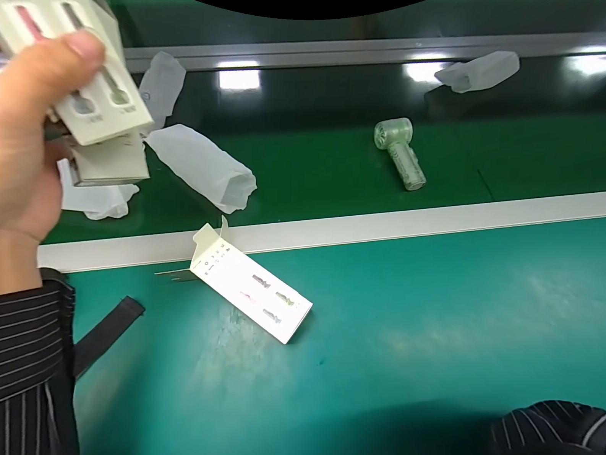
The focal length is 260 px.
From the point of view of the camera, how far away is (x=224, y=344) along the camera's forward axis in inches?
11.02

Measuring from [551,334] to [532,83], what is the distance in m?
0.847

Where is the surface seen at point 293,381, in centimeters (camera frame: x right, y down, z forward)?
(-1.0, 15.9, 26.8)

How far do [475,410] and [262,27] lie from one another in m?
1.571

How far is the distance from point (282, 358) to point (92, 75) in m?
0.277

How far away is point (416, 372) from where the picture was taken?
27.7cm

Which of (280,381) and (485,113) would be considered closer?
(280,381)

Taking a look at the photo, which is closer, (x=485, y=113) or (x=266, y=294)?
(x=266, y=294)

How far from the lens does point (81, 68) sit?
13.8 centimetres

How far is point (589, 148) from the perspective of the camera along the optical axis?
1.946ft

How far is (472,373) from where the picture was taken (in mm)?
271

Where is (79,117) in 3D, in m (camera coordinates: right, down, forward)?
(-0.130, -0.064, 0.150)

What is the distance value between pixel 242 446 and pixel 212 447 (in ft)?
0.092

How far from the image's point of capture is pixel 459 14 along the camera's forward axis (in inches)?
40.12

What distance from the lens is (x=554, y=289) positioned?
1.050ft

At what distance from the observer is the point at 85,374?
259 millimetres

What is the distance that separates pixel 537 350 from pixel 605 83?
4.627ft

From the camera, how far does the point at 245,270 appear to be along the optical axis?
0.874 feet

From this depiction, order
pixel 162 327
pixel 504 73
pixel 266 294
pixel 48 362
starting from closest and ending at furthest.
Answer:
pixel 48 362
pixel 266 294
pixel 162 327
pixel 504 73

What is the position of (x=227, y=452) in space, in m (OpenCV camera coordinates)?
(-0.069, 0.207, 0.238)

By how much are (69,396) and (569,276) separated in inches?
20.68

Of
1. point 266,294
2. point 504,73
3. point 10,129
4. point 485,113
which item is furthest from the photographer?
point 485,113

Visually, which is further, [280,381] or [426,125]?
[426,125]
